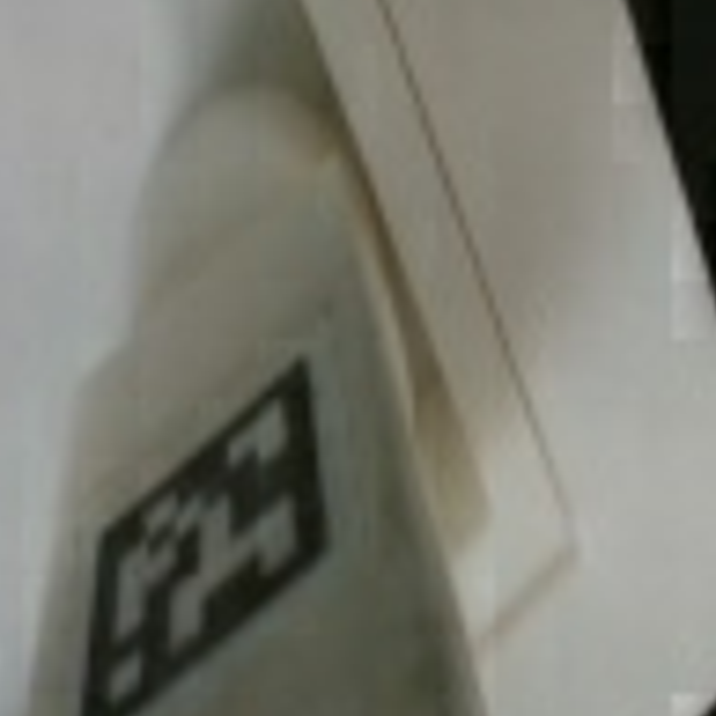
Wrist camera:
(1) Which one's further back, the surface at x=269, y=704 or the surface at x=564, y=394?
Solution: surface at x=564, y=394
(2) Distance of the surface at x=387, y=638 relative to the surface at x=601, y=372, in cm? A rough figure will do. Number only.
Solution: 7
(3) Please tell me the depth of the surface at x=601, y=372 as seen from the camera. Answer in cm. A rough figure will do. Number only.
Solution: 13
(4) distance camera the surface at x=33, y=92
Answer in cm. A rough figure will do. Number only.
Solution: 14
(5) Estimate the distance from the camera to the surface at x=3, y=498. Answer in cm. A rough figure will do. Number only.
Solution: 16
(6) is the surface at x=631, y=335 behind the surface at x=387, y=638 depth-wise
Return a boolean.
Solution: True
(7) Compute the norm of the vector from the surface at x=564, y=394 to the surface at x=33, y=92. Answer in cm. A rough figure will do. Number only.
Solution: 7
